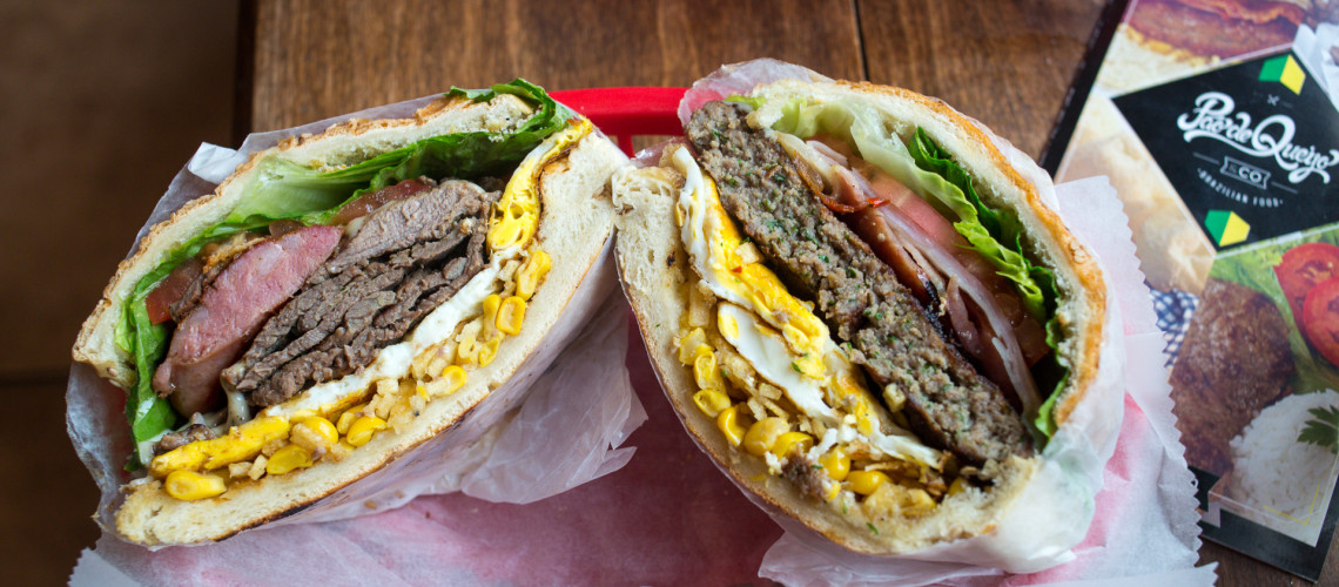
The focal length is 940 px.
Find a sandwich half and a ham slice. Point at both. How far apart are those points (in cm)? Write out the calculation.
Sandwich half: at (343, 305), depth: about 19.2 cm
Ham slice: at (237, 314), depth: about 18.8 cm
Difference across the image: about 2.0 cm
Depth difference = 19.2 - 18.8 = 0.4 cm
Straight-line distance = sqrt(difference across the image^2 + depth difference^2) = sqrt(2.0^2 + 0.4^2) = 2.0 cm
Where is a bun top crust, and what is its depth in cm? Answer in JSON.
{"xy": [231, 190], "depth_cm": 19.6}
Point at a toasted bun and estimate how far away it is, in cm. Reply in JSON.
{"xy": [348, 143], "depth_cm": 20.2}
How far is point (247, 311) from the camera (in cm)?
18.9
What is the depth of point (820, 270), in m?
0.184
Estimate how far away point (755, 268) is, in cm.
18.8
